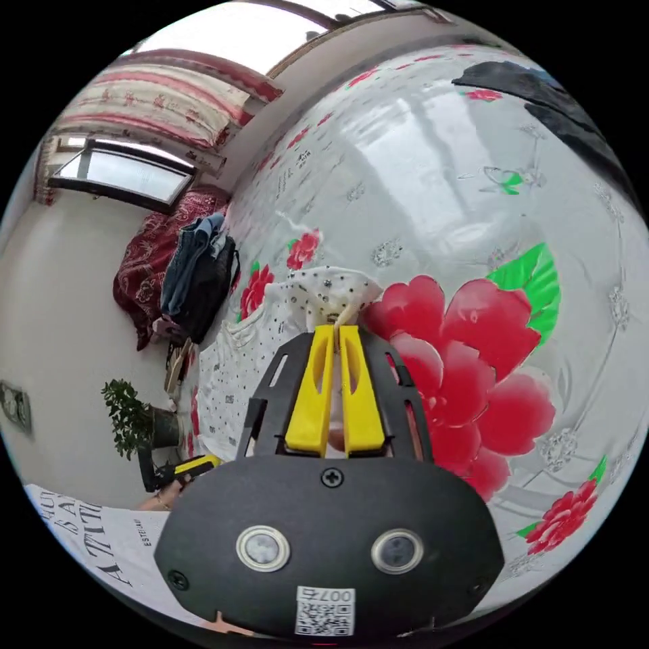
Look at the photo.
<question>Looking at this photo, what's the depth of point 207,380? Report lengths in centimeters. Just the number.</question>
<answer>50.2</answer>
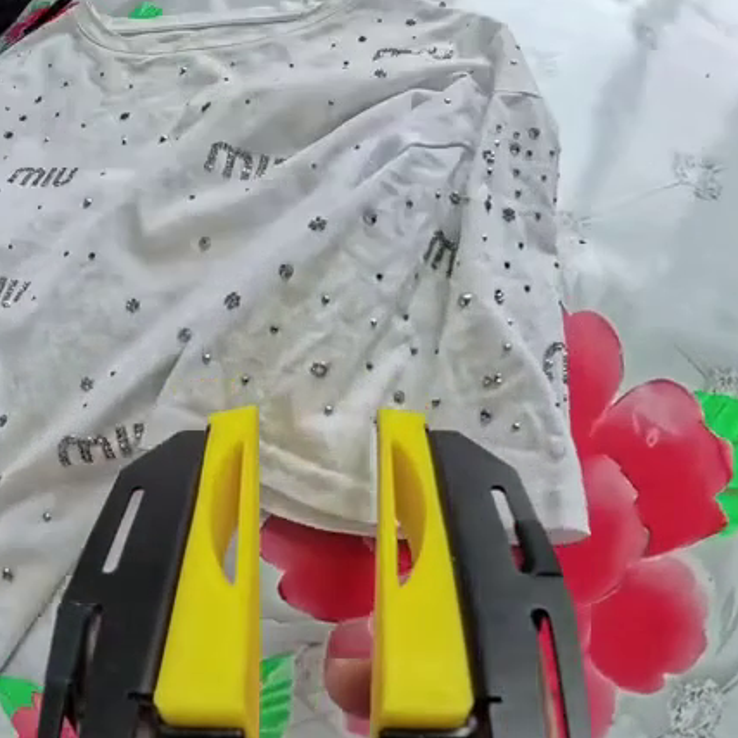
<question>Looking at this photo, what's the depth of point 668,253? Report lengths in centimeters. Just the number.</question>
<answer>23.4</answer>
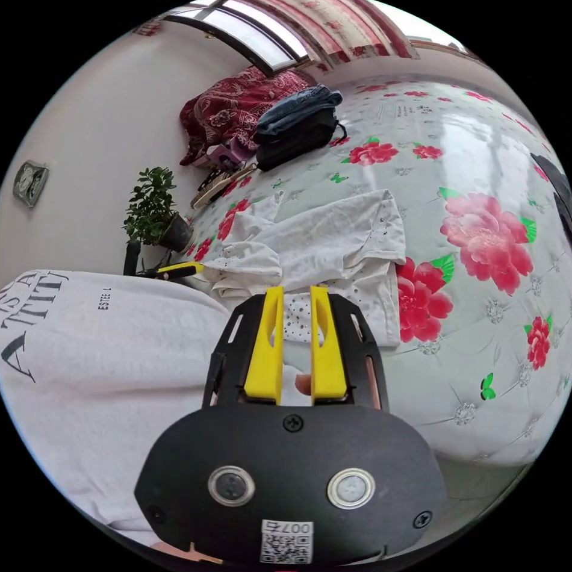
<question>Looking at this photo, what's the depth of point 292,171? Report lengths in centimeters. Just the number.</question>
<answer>54.4</answer>
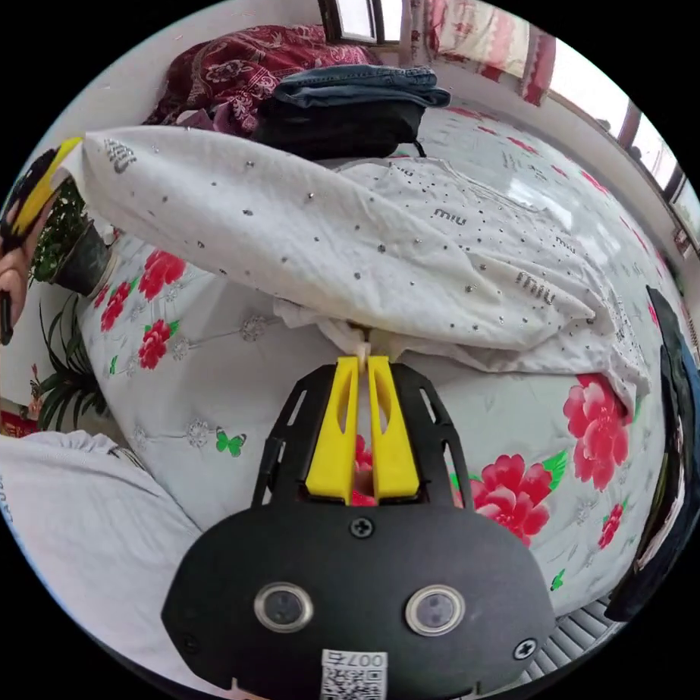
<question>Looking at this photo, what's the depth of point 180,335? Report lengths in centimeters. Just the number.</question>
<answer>24.1</answer>
